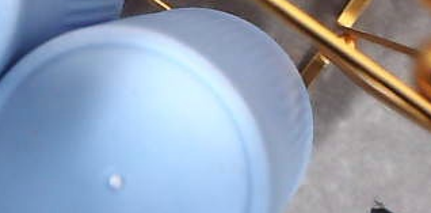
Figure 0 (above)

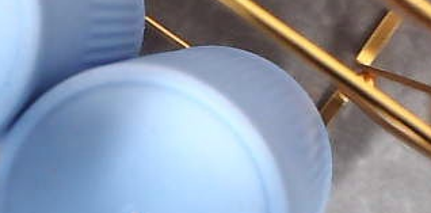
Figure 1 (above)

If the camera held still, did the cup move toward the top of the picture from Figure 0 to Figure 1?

no

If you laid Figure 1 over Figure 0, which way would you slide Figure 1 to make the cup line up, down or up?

up

